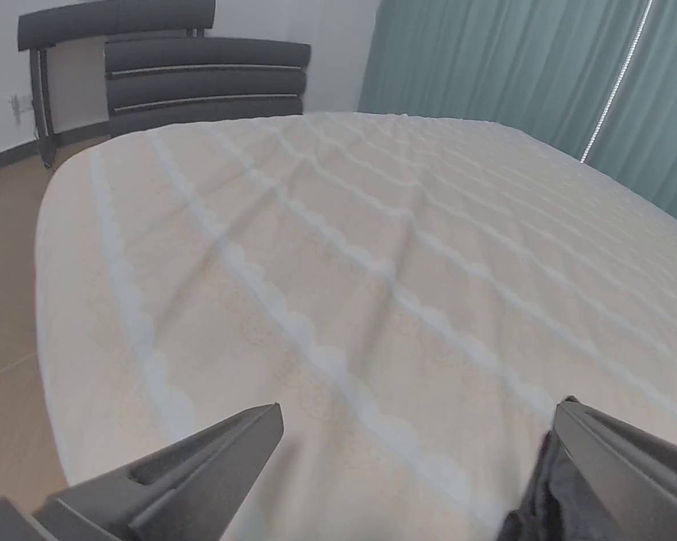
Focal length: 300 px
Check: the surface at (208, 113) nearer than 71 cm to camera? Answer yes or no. no
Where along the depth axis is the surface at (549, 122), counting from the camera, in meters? The depth is 1.185 m.
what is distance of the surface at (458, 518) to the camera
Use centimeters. It's roughly 10.2 cm from the lens.
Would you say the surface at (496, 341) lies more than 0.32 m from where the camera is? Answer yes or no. no
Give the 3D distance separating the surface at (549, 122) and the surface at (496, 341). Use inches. Roughly 63.6 in in a straight line.
